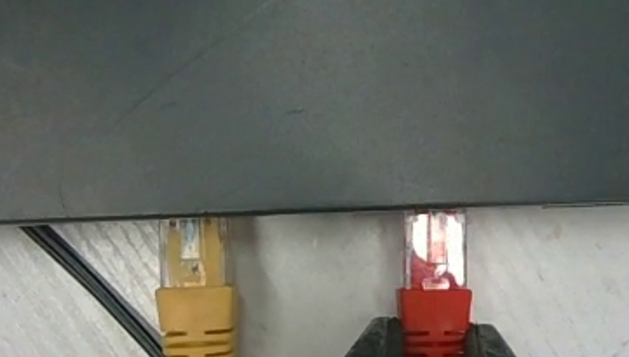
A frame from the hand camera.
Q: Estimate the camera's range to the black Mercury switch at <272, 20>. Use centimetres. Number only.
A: 13.2
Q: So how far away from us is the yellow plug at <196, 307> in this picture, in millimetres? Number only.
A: 142
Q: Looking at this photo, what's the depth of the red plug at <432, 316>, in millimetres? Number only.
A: 136
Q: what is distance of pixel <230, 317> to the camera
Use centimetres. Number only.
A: 14.4
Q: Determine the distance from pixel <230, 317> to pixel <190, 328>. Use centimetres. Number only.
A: 0.7
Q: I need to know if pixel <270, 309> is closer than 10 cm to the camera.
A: Nope.
